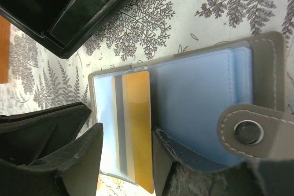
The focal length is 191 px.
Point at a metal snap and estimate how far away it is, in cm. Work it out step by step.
Location: (248, 132)
Edges: (247, 121), (247, 144)
Apparent size = 144 − 121 = 23 px
True size ≈ 1.1 cm
Depth = focal length × true size ÷ apparent size = 191 × 1.1 ÷ 23 = 9.1 cm
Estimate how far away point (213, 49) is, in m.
0.113
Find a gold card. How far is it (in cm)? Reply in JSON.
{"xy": [136, 129], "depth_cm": 14.6}
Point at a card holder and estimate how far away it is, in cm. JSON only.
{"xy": [266, 63], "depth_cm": 9.5}
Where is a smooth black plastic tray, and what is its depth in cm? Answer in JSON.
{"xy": [70, 27], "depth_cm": 15.2}
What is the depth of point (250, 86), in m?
0.093
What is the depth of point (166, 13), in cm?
13.4
